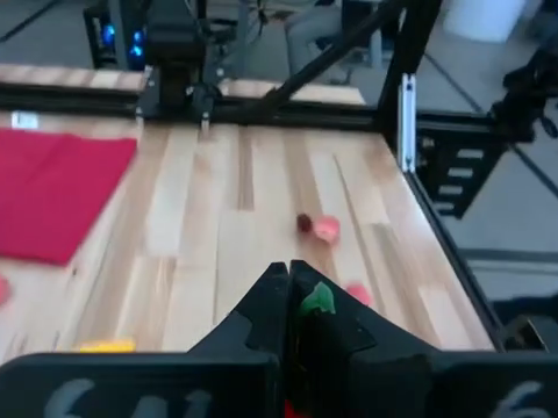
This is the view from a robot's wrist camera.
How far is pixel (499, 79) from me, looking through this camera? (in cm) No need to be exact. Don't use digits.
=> three hundred forty-six centimetres
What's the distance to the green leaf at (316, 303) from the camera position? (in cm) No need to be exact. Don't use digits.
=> eight centimetres
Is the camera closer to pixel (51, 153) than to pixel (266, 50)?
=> yes
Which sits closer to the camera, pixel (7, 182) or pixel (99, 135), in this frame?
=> pixel (7, 182)
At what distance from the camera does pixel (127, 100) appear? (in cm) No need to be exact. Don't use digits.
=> sixty-four centimetres
